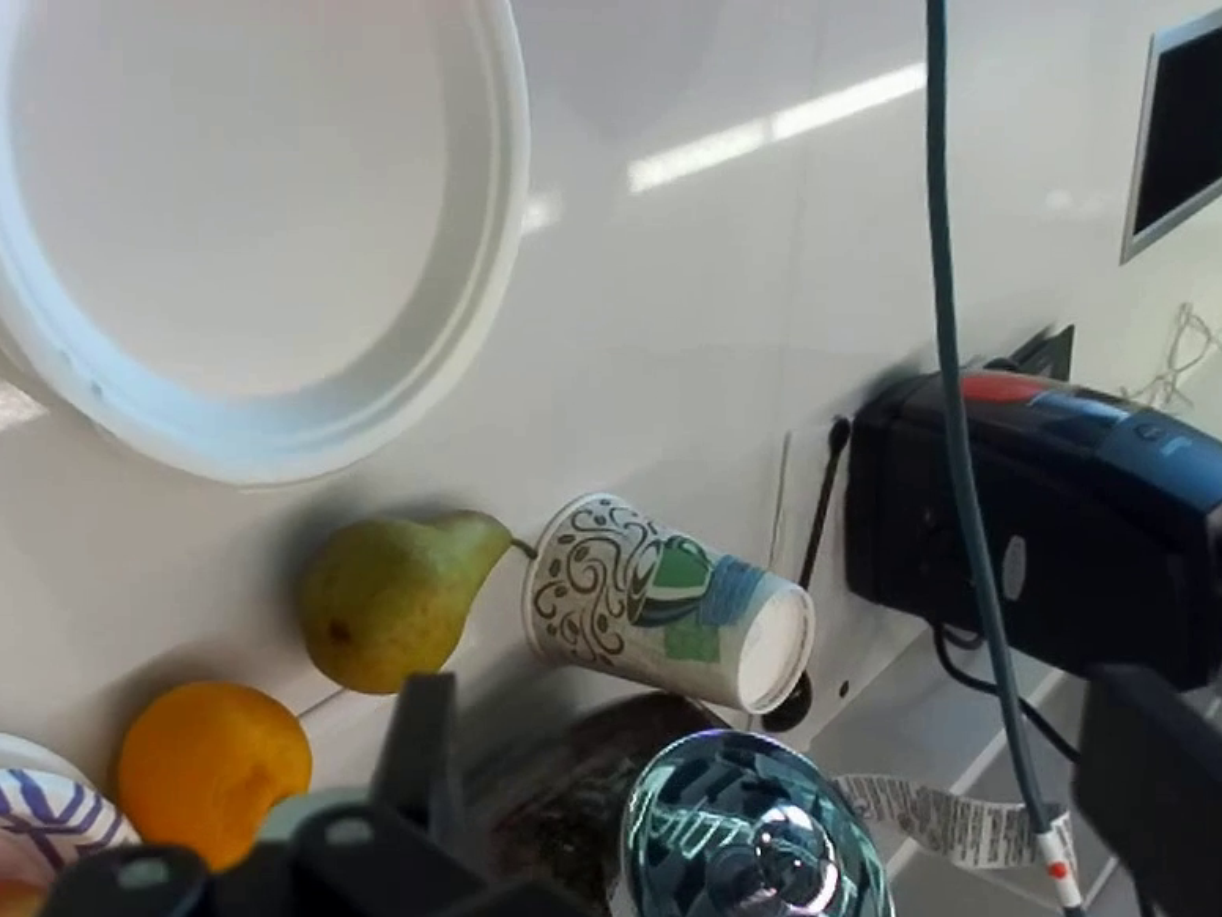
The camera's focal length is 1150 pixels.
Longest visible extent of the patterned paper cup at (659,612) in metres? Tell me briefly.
close to 0.133 m

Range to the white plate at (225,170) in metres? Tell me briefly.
It's roughly 0.378 m from the lens.

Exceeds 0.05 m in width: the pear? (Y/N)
Y

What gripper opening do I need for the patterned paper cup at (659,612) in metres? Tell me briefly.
Approximately 0.070 m.

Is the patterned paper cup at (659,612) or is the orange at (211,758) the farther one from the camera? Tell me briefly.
The patterned paper cup is more distant.

